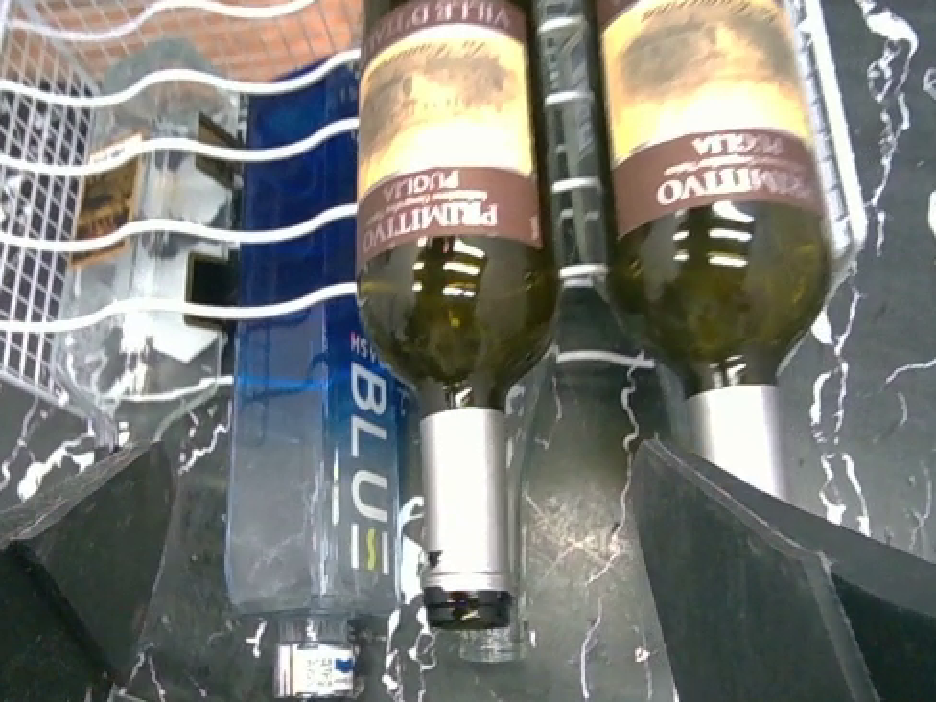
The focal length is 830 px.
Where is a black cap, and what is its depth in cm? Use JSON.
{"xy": [459, 608], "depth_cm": 25.5}
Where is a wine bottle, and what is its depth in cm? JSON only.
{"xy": [453, 244], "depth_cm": 27.3}
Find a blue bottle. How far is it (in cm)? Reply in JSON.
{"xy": [311, 536], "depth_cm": 34.6}
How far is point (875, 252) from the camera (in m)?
0.42
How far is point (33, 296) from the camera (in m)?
0.42
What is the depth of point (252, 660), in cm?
40.5
